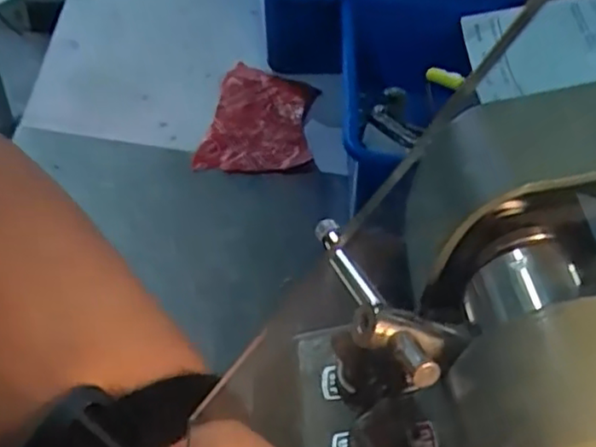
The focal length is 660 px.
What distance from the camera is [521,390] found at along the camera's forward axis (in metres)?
0.140

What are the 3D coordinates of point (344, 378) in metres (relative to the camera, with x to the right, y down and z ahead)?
(0.015, 0.048, 0.206)

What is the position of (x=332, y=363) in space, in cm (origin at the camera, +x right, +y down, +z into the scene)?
(1.1, 4.5, 21.2)

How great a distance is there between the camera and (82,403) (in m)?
0.181

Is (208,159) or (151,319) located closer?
(151,319)

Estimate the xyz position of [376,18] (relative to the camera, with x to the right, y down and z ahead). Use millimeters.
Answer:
(44, -116, 373)

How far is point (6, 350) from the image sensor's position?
0.650 feet

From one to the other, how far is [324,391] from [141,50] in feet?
1.679

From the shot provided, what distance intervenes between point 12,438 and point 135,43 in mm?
514

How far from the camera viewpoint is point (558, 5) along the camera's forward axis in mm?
377

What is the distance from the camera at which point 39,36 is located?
2062 mm

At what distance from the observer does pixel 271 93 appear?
0.422 meters

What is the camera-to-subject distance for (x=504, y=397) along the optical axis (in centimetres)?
14.2

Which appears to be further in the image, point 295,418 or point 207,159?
point 207,159

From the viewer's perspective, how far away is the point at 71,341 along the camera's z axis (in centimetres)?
19.9

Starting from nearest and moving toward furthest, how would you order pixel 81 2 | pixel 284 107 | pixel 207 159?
pixel 207 159 → pixel 284 107 → pixel 81 2

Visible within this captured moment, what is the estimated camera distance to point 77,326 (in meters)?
0.204

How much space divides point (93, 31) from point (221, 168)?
35.3 centimetres

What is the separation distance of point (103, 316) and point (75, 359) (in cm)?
1.8

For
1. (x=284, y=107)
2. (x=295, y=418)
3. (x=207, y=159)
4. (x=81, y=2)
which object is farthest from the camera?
(x=81, y=2)

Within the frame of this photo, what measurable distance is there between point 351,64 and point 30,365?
0.927ft

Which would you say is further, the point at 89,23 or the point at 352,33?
the point at 89,23
